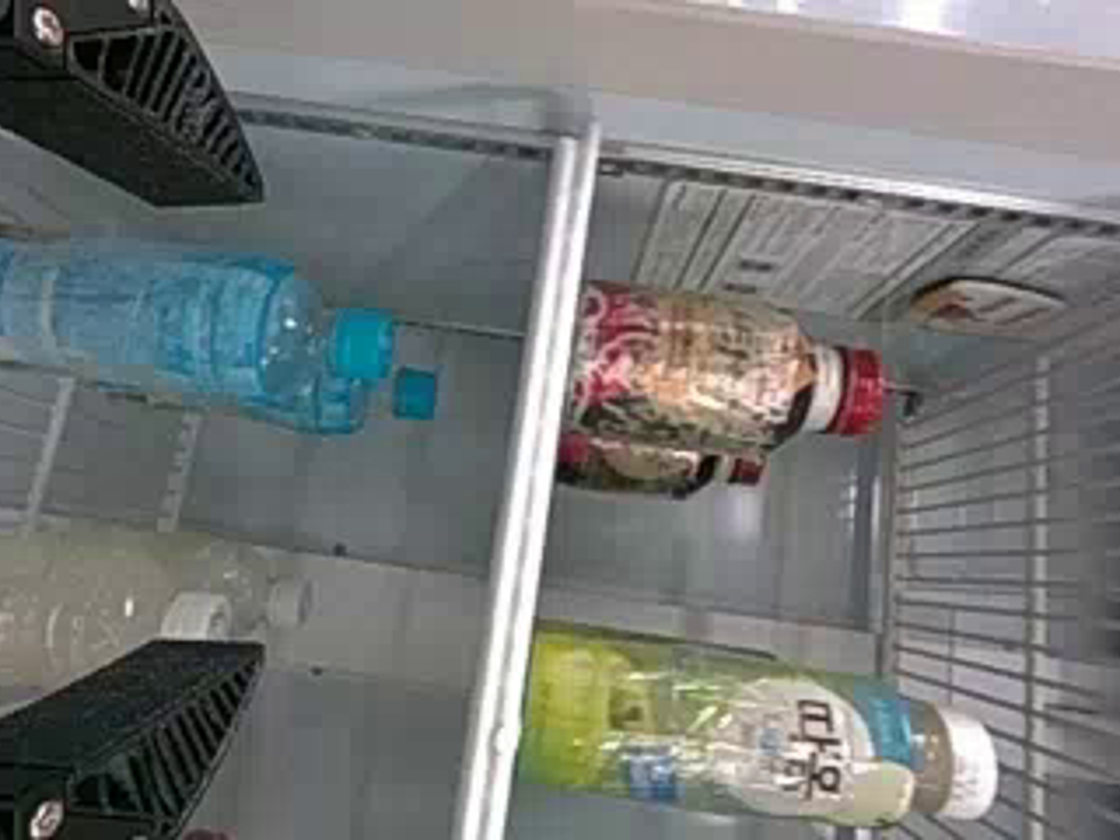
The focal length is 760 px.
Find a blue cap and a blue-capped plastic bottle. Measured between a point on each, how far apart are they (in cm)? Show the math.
Blue cap: at (358, 358), depth ≈ 32.3 cm
Blue-capped plastic bottle: at (173, 323), depth ≈ 30.7 cm
Difference across the image ≈ 7.3 cm
Depth difference = 32.3 - 30.7 = 1.6 cm
Total distance = √(difference across the image² + depth difference²) = √(7.3² + 1.6²) = 7.5 cm
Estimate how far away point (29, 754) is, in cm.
11.8
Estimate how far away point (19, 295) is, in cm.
30.8
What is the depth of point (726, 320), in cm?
29.5
